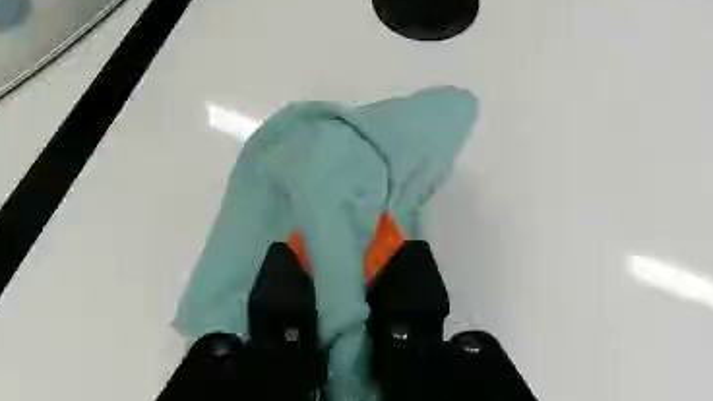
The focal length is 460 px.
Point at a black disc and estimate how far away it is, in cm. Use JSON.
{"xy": [427, 0], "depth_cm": 38.7}
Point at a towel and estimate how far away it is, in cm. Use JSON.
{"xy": [326, 171], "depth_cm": 14.7}
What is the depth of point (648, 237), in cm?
30.0
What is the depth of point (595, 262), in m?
0.294
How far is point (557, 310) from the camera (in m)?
0.281
